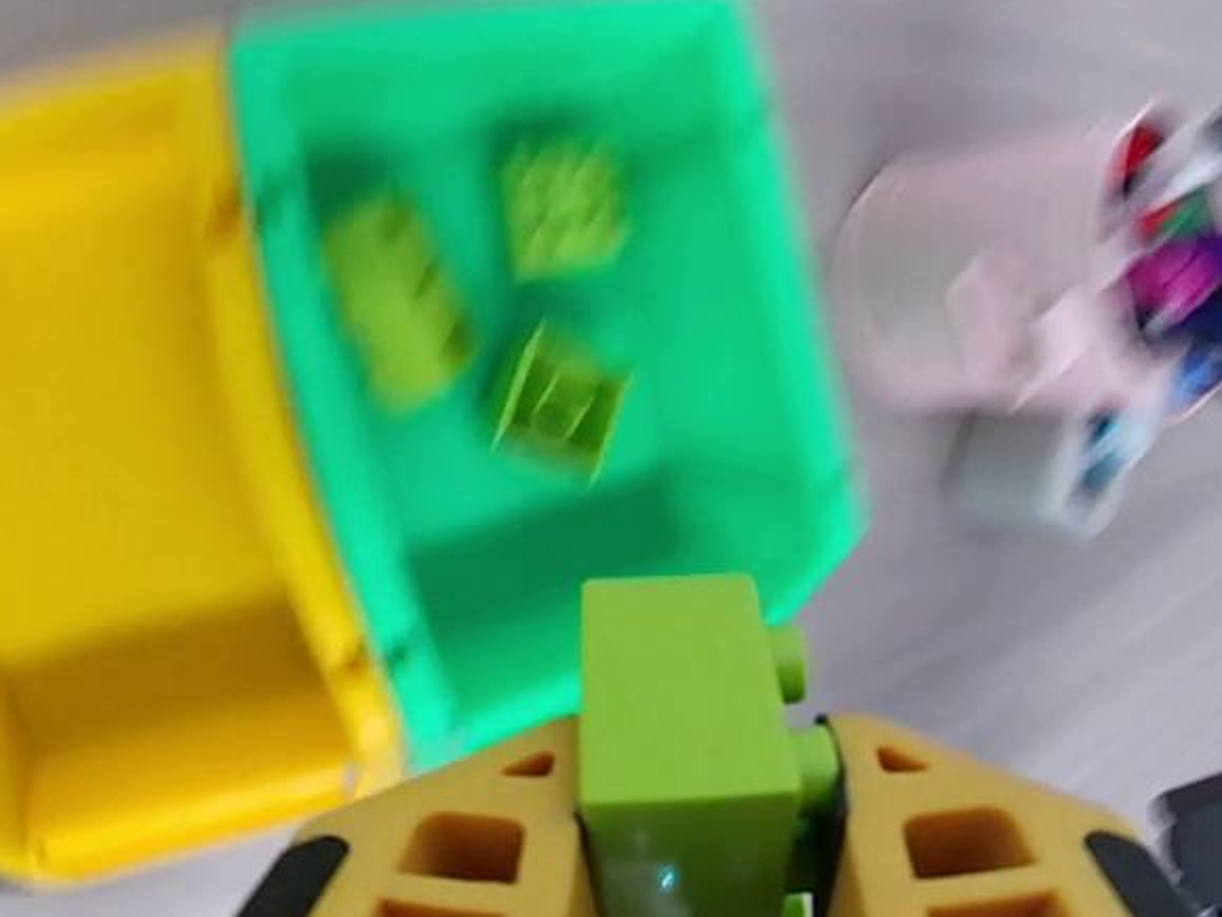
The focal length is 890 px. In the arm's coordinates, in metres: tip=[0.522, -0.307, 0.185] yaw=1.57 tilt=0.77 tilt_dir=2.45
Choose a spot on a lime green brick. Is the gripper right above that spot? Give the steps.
Lime green brick: at (681, 728)
Going straight down, the gripper lands at: (372, 557)
Gap right in the picture ≈ -0.012 m (measured in the arm's xy plane; from this camera angle, the point appears right of the landing spot)
Gap up in the picture ≈ 0.012 m (measured in the arm's xy plane; from this camera angle, the point appears below the landing spot)
Picture right, in the arm's axes = (cos(yaw), sin(yaw)) = (cos(1.57), sin(1.57)) = (0.001, 1.000)
Picture up, in the arm's axes = (-sin(yaw), cos(yaw)) = (-1.000, 0.001)
Move = gap right × picture right + gap up × picture up = -0.012 × (0.001, 1.000) + 0.012 × (-1.000, 0.001) = (-0.012, -0.012) m
New position = tip + move = (0.522, -0.307) + (-0.012, -0.012) = (0.510, -0.319) m
Distance to move = √((-0.012)² + (-0.012)²) = 0.017 m
Lined up (within 0.02 m)? 0.017 < 0.02, so yes
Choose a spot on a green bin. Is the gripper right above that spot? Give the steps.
Green bin: at (761, 327)
Going straight down, the gripper lands at: (372, 557)
Gap right in the picture ≈ 0.076 m
Gap up in the picture ≈ 0.061 m
Picture right, in the arm's axes = (cos(yaw), sin(yaw)) = (cos(1.57), sin(1.57)) = (0.001, 1.000)
Picture up, in the arm's axes = (-sin(yaw), cos(yaw)) = (-1.000, 0.001)
Move = gap right × picture right + gap up × picture up = 0.076 × (0.001, 1.000) + 0.061 × (-1.000, 0.001) = (-0.061, 0.076) m
New position = tip + move = (0.522, -0.307) + (-0.061, 0.076) = (0.461, -0.231) m
Distance to move = √((-0.061)² + 0.076²) = 0.097 m
Lined up (within 0.02 m)? 0.097 ≥ 0.02, so no
